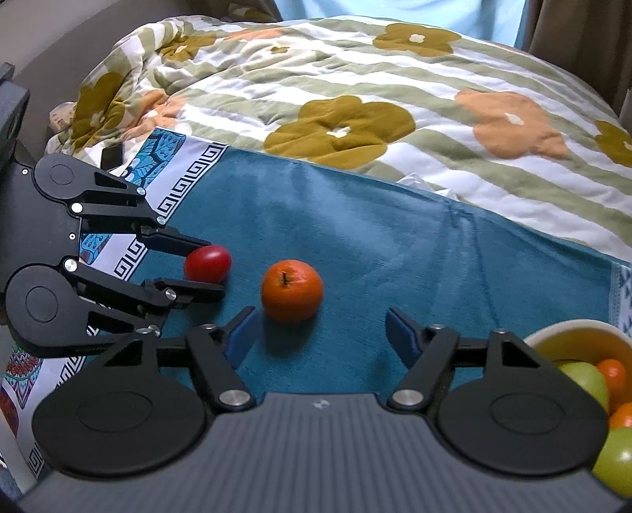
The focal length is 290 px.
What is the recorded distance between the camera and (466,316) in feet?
0.558

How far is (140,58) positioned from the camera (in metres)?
0.704

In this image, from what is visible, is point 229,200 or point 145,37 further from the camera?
point 145,37

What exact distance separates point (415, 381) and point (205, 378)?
0.052 meters

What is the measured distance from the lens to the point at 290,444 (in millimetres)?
44

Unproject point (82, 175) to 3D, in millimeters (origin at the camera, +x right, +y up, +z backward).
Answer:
(-154, 44, -142)

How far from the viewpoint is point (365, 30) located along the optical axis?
83.3cm

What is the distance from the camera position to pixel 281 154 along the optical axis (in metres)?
0.561

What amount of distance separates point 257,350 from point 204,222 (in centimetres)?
12.1

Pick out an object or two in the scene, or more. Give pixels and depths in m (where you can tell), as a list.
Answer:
- pale bowl (572, 327)
- red fruit (207, 263): 0.191 m
- flowered striped quilt (355, 98): 0.607 m
- orange (291, 290): 0.169 m

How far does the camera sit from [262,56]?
0.792 m

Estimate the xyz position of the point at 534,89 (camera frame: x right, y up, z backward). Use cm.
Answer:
(60.2, 42.9, -57.7)

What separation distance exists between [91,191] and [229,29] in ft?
3.965

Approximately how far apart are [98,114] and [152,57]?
28.3 cm

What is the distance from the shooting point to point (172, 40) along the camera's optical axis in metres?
0.877

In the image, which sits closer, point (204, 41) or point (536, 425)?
point (536, 425)

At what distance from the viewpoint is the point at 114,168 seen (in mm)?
634

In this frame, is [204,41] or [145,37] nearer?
[145,37]
